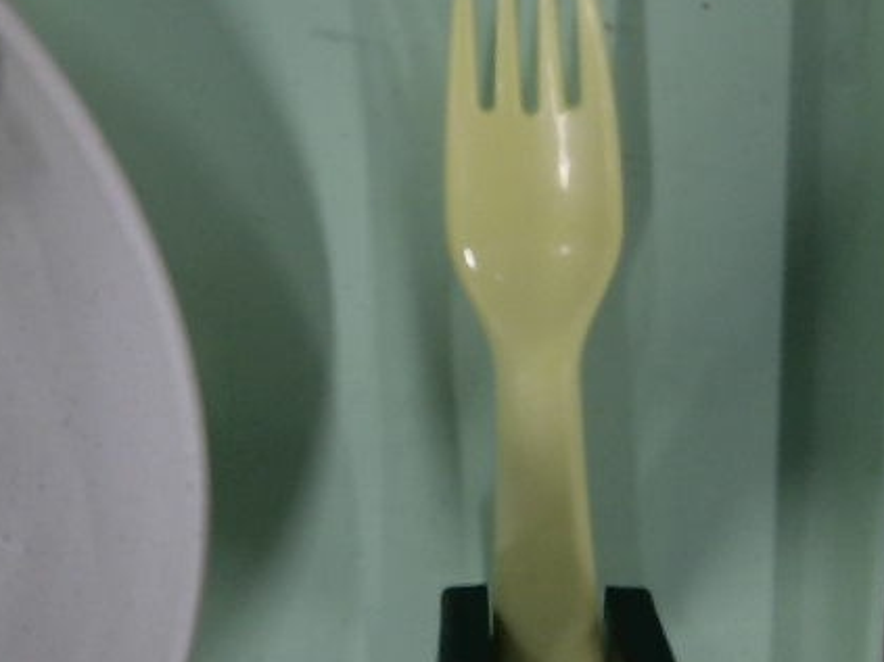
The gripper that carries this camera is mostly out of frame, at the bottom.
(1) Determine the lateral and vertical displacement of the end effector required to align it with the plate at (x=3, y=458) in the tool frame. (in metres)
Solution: 0.088 metres left, then 0.034 metres up.
